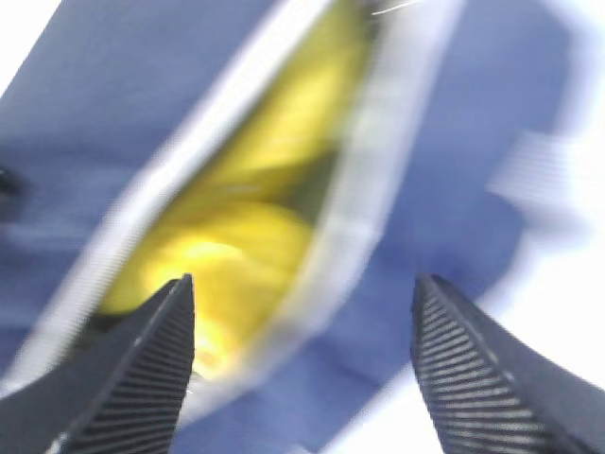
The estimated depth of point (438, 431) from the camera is 0.103 m.
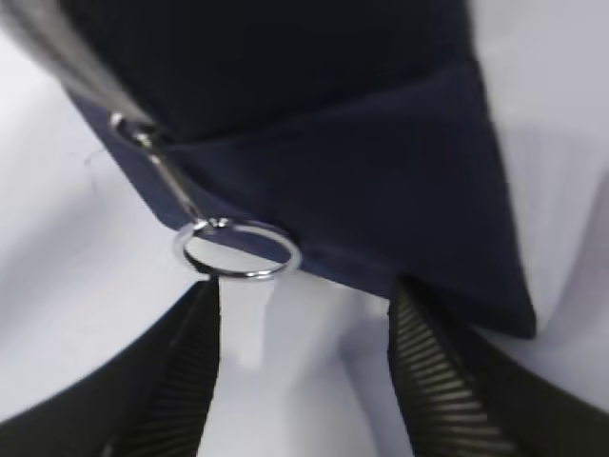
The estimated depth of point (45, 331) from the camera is 0.193 m.
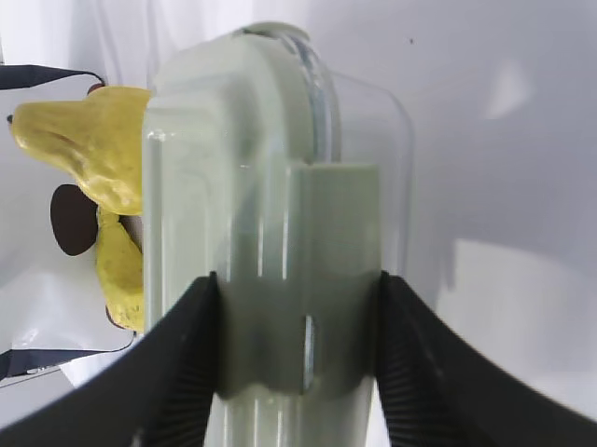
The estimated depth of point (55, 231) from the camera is 0.324 m.
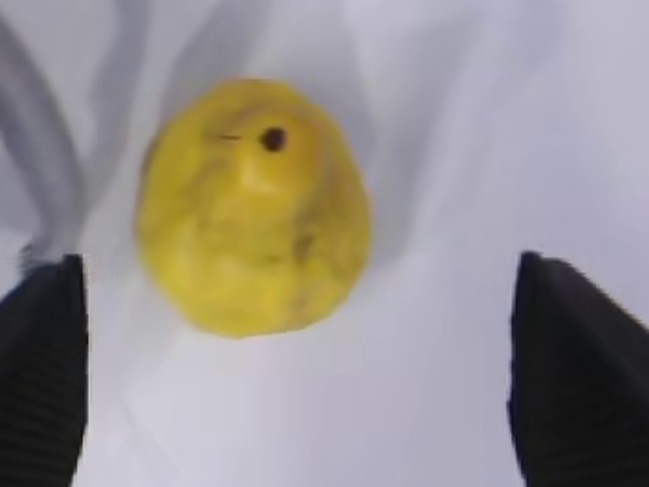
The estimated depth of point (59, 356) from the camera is 0.107 m.
